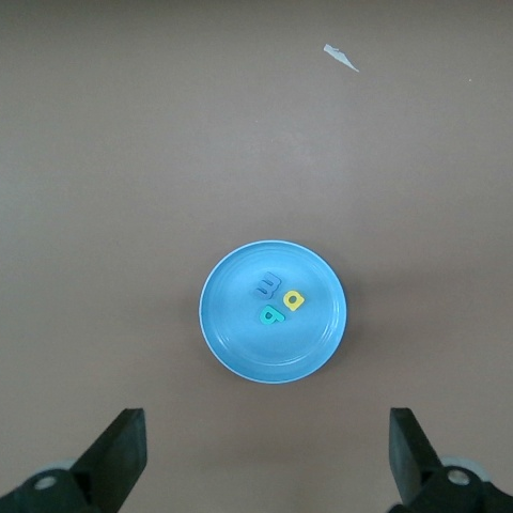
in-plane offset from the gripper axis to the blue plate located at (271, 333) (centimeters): left 2.3, down 7.5
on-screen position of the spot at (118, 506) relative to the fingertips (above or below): below
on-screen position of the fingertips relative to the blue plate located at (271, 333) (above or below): below
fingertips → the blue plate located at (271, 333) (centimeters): 41.5
